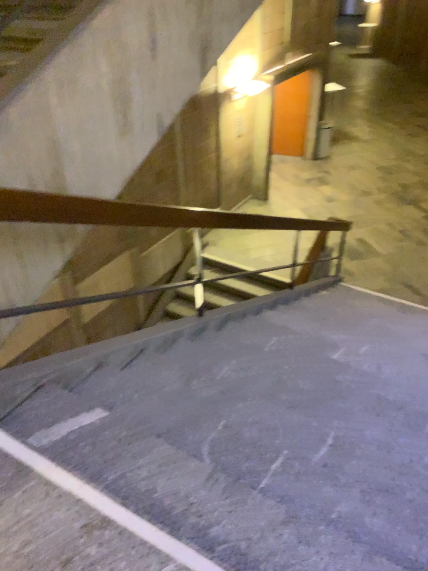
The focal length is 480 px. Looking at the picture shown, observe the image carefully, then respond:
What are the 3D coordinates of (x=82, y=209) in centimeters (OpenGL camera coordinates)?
(-56, 30, -206)

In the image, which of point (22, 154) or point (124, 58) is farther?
point (124, 58)

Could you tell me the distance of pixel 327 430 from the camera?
2.28 metres

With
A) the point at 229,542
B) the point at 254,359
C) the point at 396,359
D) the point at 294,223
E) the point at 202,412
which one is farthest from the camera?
the point at 294,223

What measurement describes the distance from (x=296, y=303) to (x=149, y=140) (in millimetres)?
2649

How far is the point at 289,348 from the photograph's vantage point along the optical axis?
11.1 ft

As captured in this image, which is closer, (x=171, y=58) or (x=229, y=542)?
(x=229, y=542)

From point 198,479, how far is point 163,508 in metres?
0.16

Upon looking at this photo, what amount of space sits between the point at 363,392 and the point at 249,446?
1113 mm

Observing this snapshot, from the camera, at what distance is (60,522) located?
1.41m

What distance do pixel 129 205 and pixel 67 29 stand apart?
791 millimetres

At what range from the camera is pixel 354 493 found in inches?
72.1

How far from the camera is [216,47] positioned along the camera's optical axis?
9.59 ft

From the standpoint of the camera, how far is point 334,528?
163cm

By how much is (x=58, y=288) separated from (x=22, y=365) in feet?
1.37

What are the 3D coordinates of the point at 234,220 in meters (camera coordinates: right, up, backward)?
(0.14, 0.39, -3.19)

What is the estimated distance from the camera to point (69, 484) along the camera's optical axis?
4.94 feet

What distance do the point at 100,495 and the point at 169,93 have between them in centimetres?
207

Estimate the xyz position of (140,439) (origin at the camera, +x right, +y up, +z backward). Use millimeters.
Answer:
(-286, -630, -1878)

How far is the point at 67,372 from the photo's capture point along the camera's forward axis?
2.19 meters

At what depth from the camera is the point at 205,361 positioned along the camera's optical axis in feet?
9.30

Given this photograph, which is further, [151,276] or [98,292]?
[151,276]

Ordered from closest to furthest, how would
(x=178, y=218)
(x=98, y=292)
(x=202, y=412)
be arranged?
(x=202, y=412)
(x=98, y=292)
(x=178, y=218)
